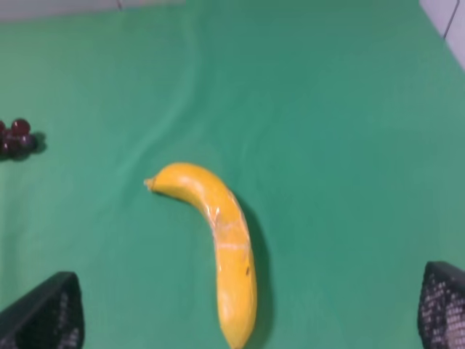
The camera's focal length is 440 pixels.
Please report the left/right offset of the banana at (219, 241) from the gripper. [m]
0.014 m to the left, roughly.
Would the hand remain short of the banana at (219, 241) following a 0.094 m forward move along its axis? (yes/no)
yes
